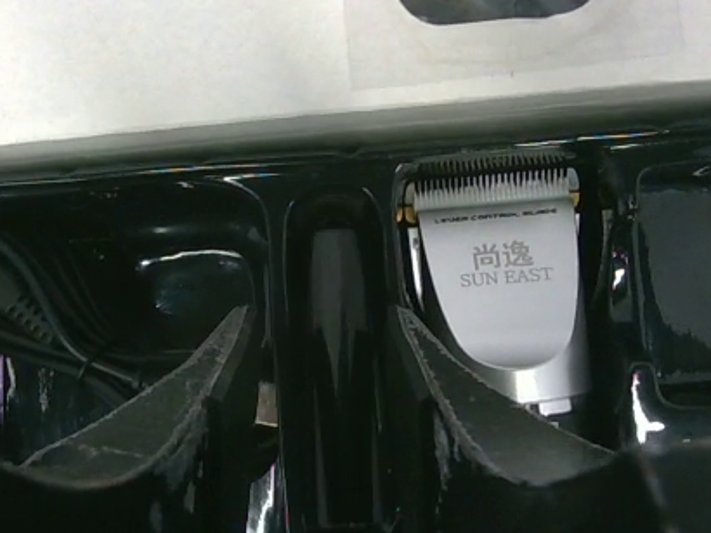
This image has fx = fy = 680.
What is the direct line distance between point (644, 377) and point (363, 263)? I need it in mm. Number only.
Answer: 68
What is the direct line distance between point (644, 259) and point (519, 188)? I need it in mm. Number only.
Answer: 34
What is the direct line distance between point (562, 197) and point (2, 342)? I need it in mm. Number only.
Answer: 151
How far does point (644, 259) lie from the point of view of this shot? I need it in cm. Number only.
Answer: 16.1
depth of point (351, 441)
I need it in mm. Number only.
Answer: 158
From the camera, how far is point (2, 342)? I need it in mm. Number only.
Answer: 179
